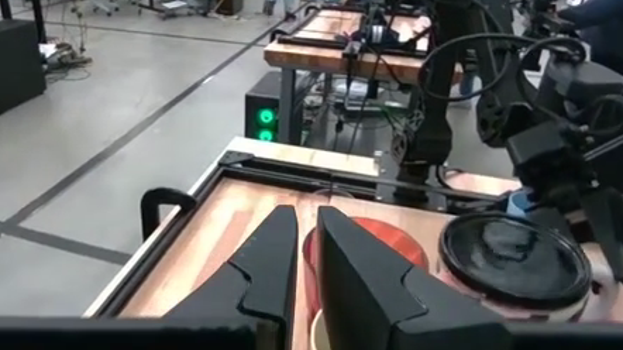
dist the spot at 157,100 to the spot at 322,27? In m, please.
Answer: 1.8 meters
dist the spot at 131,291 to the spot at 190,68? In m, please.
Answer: 3.9 meters
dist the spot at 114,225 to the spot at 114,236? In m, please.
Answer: 0.1 meters
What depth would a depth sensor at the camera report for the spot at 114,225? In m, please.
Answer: 2.1 meters
